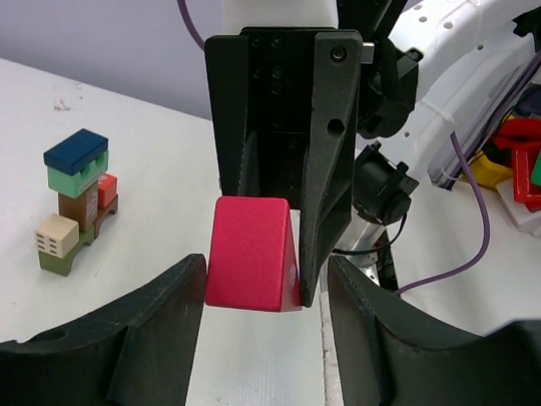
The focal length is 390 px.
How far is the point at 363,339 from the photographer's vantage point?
9.4 centimetres

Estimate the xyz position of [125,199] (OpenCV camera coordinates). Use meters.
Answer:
(-0.200, -0.004, 0.547)

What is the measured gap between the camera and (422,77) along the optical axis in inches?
13.64

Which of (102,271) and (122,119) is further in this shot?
(122,119)

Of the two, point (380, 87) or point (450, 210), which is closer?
point (380, 87)

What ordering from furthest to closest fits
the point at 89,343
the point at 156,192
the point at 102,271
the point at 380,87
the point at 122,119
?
the point at 122,119, the point at 156,192, the point at 102,271, the point at 380,87, the point at 89,343

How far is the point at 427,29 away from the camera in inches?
13.68

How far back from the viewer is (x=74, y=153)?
38.2 cm

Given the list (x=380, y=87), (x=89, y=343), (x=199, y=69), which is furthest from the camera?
(x=199, y=69)

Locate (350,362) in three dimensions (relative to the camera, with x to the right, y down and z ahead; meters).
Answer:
(0.023, 0.046, 0.111)

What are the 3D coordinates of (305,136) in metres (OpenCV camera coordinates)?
(0.020, -0.038, 0.228)

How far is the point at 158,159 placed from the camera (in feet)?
2.077

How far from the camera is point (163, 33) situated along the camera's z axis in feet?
2.312

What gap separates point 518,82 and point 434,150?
34.1 cm

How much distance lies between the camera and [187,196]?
0.590 meters

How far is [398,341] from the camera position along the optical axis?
71 mm

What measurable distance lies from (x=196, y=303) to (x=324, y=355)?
0.352 meters

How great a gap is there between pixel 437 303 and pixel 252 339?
29.5cm

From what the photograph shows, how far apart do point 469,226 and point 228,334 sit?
1.813 ft

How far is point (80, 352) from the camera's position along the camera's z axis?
0.062 metres

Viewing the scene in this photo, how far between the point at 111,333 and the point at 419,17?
37.7 cm

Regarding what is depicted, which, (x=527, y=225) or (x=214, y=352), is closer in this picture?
(x=214, y=352)

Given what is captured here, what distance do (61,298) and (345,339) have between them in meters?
0.388
